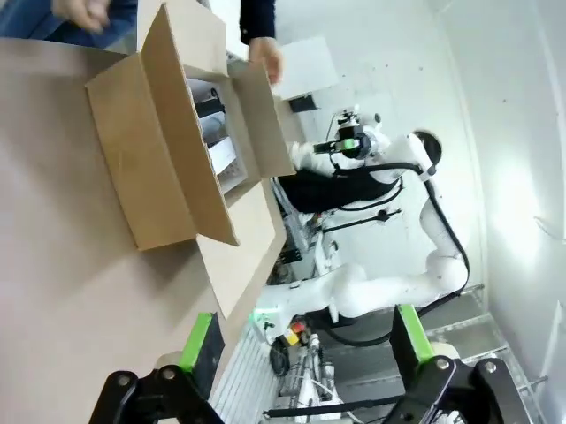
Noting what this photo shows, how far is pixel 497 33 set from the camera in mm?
1807

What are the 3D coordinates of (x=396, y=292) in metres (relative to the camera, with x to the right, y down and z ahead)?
(0.395, 0.265, 1.050)

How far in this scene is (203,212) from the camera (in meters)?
0.357

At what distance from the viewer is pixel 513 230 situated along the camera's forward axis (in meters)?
2.323

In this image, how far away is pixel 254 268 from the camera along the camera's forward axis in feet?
1.869

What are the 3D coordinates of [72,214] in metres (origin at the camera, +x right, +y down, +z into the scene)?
(-0.242, -0.003, 0.316)

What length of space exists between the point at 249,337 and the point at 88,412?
0.763m

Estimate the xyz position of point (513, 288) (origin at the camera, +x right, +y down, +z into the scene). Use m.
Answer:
(2.131, 0.664, 2.386)

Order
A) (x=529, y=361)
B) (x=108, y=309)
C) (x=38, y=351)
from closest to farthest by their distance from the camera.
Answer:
(x=38, y=351), (x=108, y=309), (x=529, y=361)

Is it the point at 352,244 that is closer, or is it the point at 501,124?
the point at 501,124

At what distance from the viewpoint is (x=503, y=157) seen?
7.536 ft

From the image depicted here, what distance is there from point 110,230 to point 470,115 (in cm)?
328.5

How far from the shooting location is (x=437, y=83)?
106.08 inches

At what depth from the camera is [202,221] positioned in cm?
36.9

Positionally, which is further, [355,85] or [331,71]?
[355,85]

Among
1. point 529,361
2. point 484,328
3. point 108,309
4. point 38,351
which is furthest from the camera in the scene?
point 484,328

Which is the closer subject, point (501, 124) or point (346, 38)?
point (501, 124)

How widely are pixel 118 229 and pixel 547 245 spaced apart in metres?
2.614

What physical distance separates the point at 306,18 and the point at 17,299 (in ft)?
10.751

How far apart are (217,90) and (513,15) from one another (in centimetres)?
230.5

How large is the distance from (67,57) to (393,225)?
10.748 feet

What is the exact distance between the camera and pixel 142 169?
377mm

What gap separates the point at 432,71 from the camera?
2.671 m
